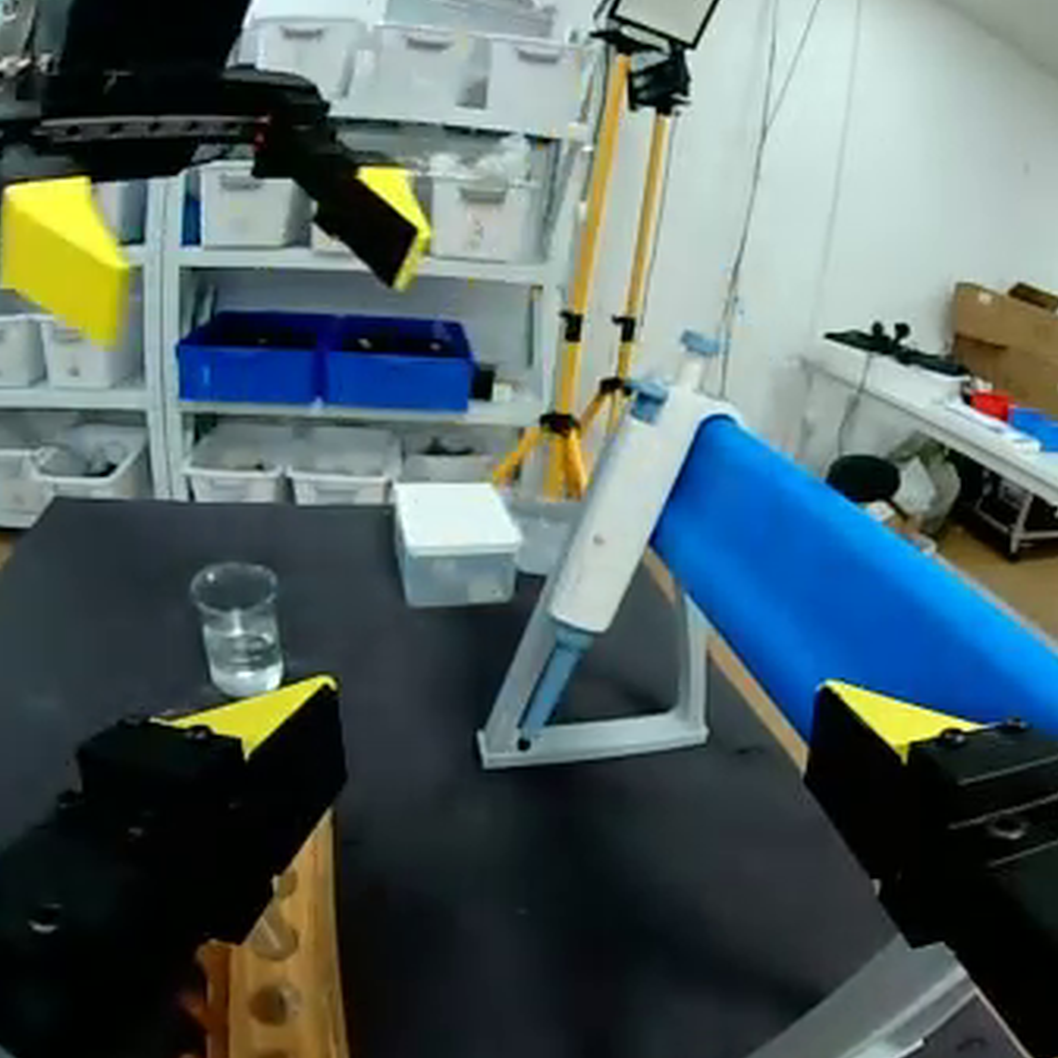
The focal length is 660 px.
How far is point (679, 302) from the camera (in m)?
2.551
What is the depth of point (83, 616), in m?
0.447
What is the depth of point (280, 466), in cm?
198.8
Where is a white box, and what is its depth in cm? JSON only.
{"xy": [453, 525], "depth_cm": 59.5}
